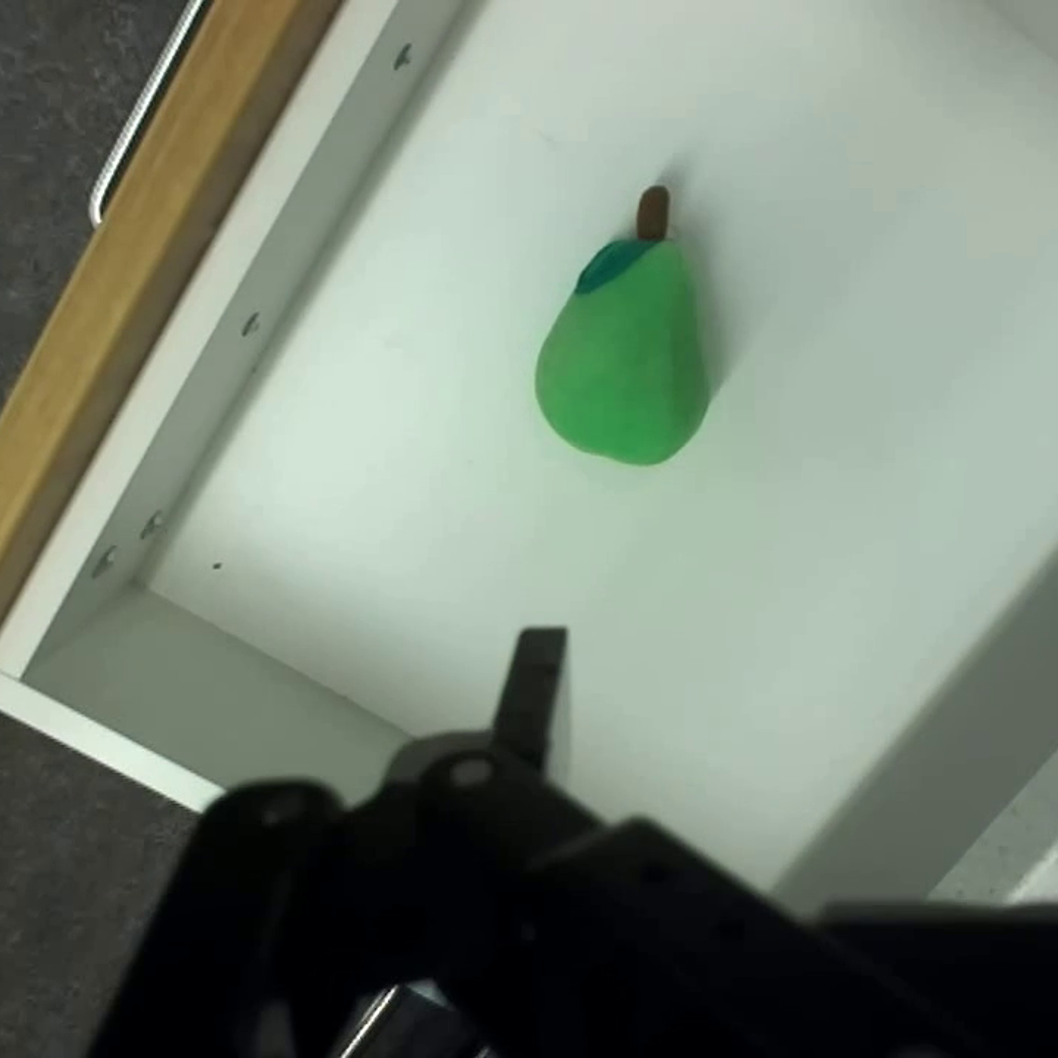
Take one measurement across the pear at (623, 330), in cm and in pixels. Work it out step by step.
Real span ≈ 5.8 cm
Edge pixels: (544, 344), (696, 318)
Span in the image = √((696 − 544)² + (344 − 318)²) = 154 px
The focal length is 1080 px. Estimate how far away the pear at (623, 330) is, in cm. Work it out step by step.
Depth = focal length × real span ÷ span in the image = 1080 × 5.8 ÷ 154 = 40.7 cm
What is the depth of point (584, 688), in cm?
47.1
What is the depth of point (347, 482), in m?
0.437
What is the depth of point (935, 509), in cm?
44.8
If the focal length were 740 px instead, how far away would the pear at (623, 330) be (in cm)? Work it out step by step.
Depth = focal length × real span ÷ span in the image = 740 × 5.8 ÷ 154 = 27.9 cm
